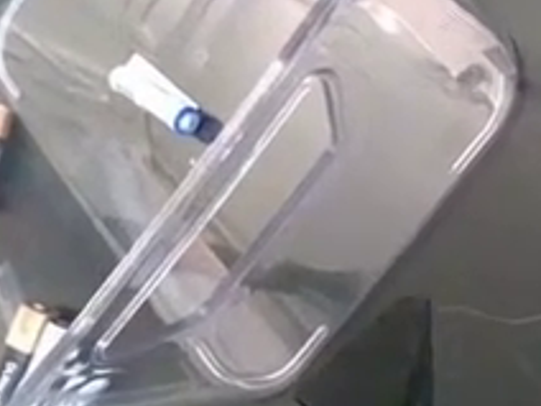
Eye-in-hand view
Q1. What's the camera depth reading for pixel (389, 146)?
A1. 26.0 centimeters

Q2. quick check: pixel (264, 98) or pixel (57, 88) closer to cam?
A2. pixel (264, 98)

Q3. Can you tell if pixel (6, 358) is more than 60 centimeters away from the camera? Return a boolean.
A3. false

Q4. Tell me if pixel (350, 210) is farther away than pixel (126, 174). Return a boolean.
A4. false

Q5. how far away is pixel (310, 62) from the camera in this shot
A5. 15.8 centimeters

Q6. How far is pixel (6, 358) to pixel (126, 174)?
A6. 8.0 centimeters

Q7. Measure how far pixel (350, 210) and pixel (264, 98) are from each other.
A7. 11.2 centimeters

